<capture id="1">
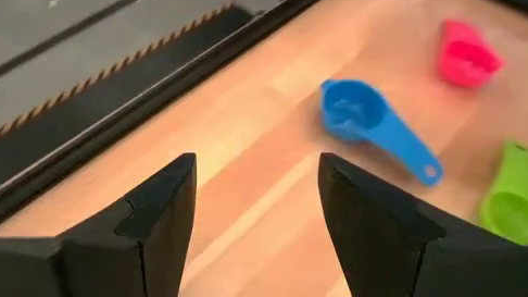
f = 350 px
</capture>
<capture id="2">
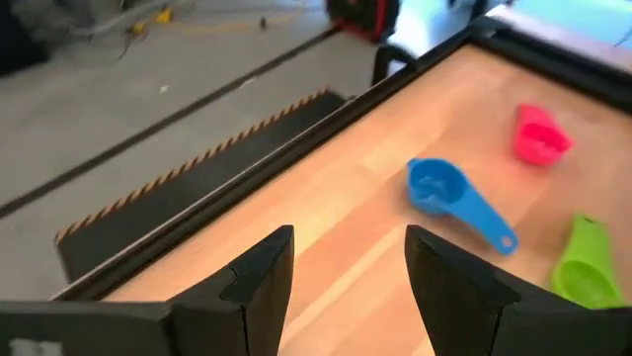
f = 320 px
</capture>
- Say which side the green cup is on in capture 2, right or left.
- Right
